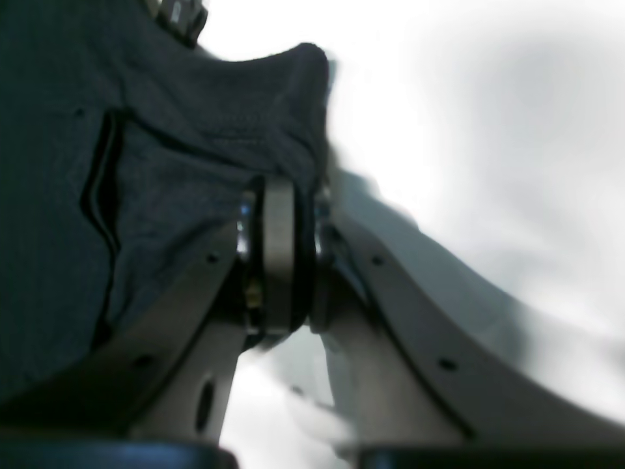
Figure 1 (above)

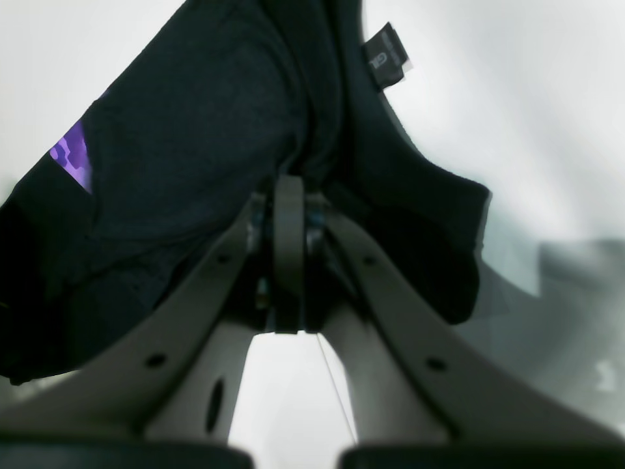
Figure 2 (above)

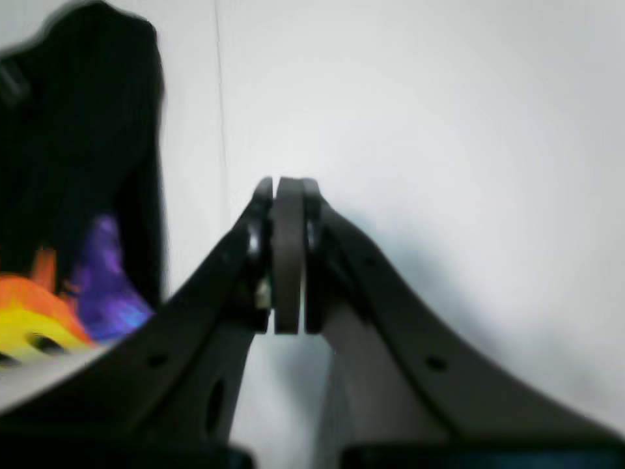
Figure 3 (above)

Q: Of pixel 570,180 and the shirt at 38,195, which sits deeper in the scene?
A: shirt at 38,195
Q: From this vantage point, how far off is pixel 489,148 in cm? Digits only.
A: 21.0
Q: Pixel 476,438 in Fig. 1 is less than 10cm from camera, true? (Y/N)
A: Y
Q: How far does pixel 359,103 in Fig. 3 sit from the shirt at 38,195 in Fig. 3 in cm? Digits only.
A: 22.3
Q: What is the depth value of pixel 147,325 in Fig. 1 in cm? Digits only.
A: 6.4
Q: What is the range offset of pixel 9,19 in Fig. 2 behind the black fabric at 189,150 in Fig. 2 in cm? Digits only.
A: 8.0
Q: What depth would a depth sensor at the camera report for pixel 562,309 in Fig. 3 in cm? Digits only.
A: 19.1
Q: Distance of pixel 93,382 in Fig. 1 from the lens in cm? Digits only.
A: 5.1
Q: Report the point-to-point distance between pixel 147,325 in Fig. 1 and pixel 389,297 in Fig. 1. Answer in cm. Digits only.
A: 4.7
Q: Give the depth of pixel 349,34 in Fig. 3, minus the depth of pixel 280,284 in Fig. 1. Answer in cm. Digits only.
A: 14.3
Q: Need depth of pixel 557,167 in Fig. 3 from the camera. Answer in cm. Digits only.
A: 20.3
